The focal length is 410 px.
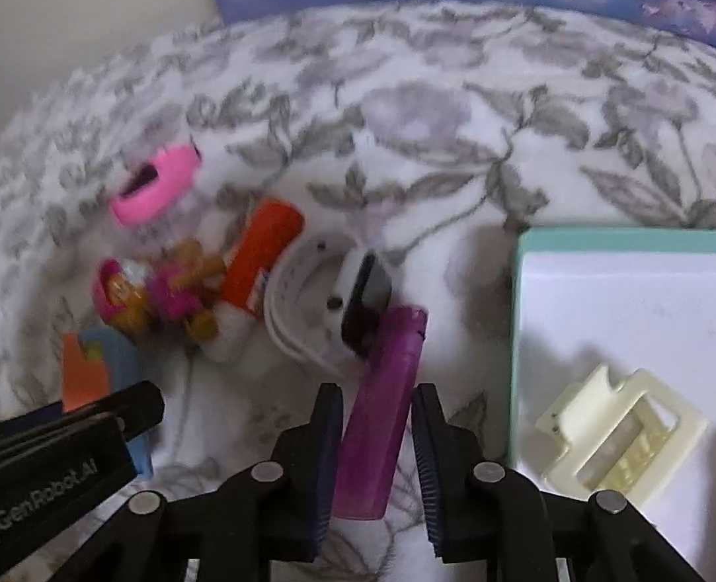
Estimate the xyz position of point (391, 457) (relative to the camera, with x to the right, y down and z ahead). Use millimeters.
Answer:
(10, 52, 120)

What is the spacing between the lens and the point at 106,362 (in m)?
0.15

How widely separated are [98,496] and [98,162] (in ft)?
1.00

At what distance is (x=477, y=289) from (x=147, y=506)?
140 millimetres

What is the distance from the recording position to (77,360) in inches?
5.72

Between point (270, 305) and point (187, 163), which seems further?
point (187, 163)

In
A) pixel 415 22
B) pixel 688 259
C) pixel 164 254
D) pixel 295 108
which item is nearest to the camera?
pixel 688 259

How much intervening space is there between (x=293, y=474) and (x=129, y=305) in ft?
0.44

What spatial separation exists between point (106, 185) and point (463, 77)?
0.870ft

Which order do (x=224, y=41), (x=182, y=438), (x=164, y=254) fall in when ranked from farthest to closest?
(x=224, y=41), (x=164, y=254), (x=182, y=438)

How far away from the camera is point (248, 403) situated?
163 millimetres

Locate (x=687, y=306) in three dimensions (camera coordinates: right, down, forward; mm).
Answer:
(140, 7, 132)

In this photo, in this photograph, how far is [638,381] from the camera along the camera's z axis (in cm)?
10.7

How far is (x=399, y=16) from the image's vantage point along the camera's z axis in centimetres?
27.1

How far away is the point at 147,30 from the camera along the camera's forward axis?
39.6 centimetres

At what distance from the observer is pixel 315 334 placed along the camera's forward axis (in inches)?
6.47

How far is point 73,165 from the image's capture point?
29.5cm

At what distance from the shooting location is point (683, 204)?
153mm

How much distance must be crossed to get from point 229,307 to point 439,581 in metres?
0.14

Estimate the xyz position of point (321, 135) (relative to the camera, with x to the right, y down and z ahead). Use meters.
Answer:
(-0.021, -0.086, 0.214)

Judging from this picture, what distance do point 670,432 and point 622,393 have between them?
0.071ft

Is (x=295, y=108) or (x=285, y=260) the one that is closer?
(x=285, y=260)

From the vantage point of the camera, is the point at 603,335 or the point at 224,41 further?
the point at 224,41
